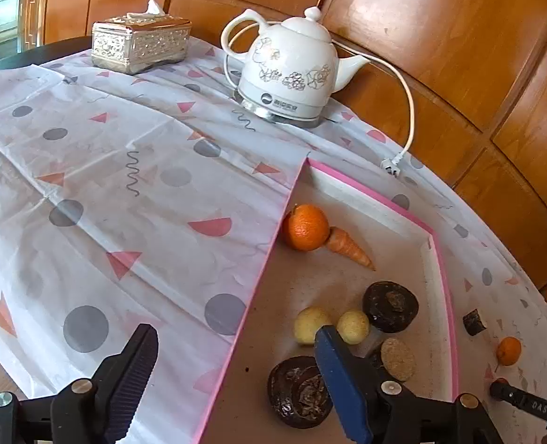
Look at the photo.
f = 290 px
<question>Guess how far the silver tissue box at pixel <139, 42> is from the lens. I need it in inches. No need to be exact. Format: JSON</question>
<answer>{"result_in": 15}</answer>
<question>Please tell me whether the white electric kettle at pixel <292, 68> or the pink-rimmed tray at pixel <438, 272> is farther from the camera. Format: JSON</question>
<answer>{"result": "white electric kettle"}</answer>
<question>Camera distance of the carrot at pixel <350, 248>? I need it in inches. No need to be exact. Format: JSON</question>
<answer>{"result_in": 10}</answer>
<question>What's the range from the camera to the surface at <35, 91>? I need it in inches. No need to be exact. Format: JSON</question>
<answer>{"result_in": 12}</answer>
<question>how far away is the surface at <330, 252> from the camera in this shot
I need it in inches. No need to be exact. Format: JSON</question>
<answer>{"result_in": 10}</answer>
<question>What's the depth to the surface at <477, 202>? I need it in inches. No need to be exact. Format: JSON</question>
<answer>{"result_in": 19}</answer>
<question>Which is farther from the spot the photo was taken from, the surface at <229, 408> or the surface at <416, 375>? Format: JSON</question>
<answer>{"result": "surface at <416, 375>"}</answer>
